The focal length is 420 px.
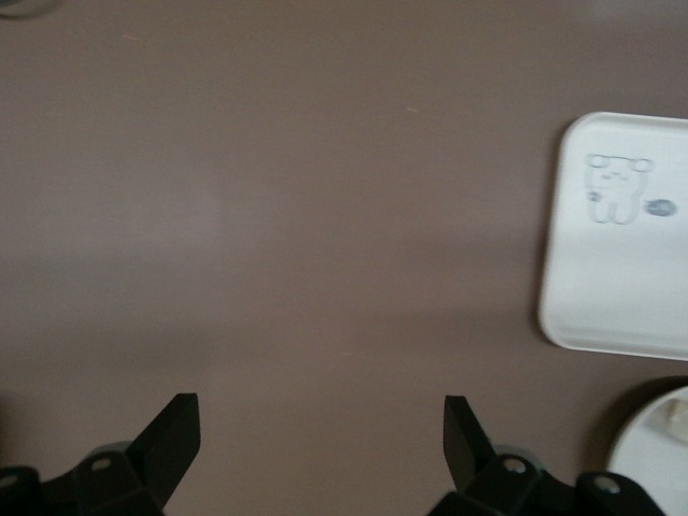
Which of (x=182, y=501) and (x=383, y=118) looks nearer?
(x=383, y=118)

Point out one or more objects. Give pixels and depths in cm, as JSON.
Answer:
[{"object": "tray", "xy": [624, 258], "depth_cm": 39.4}]

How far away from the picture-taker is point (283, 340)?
0.412 metres

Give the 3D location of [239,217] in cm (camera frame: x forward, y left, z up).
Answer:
(40.3, 10.5, 4.4)

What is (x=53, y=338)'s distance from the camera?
41.5cm

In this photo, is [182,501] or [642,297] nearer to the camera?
[642,297]

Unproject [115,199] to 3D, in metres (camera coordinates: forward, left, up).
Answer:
(0.404, 0.226, 0.062)

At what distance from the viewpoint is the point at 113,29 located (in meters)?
0.391

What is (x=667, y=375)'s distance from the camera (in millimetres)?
407

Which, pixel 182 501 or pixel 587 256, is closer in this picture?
pixel 587 256

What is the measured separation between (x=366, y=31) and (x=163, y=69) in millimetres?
195

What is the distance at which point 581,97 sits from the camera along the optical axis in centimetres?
38.9

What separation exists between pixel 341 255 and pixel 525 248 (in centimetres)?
17.7

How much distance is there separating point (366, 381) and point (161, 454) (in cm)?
30.6

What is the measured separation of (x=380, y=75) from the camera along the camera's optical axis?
1.282ft

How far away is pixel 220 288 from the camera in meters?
0.409

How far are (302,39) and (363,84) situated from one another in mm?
71

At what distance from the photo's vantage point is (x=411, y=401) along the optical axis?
1.359 feet
